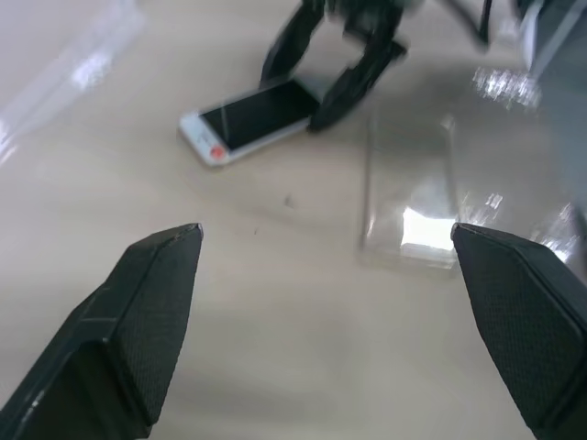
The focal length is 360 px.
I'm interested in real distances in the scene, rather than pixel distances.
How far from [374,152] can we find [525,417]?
7.90 inches

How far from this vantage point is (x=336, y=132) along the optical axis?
0.851 feet

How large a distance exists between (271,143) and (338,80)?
2.50 inches

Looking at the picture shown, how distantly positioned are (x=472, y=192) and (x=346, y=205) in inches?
3.33

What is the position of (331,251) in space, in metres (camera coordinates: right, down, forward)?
(0.021, 0.017, 0.203)

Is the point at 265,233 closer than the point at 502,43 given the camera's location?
Yes

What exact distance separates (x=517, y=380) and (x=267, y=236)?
0.488 ft

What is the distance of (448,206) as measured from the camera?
226mm

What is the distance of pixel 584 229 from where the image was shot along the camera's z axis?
217 mm

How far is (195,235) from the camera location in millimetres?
97

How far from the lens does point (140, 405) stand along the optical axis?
0.065 meters

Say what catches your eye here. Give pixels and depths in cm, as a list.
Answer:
- case (408,192): 23.1 cm

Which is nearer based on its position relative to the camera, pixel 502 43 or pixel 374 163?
pixel 374 163

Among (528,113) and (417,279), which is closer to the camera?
(417,279)

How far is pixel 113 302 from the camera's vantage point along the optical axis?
0.061 meters

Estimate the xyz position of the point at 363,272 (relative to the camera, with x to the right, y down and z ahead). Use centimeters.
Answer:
(3.8, 2.8, 19.6)

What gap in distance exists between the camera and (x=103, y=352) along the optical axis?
56mm

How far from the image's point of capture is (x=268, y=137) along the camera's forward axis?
250mm
